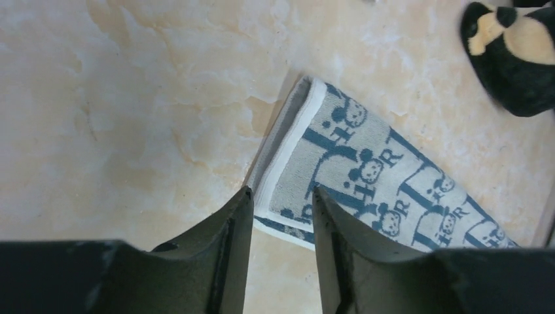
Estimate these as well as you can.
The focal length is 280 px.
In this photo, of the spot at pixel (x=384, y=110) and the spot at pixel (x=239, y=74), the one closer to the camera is the spot at pixel (x=239, y=74).
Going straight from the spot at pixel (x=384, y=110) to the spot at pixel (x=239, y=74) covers 150 mm.
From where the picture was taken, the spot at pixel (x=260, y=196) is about 214 mm away.
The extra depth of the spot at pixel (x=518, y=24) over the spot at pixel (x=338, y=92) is 93 mm.
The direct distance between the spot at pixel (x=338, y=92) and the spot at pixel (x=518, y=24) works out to 258 mm.
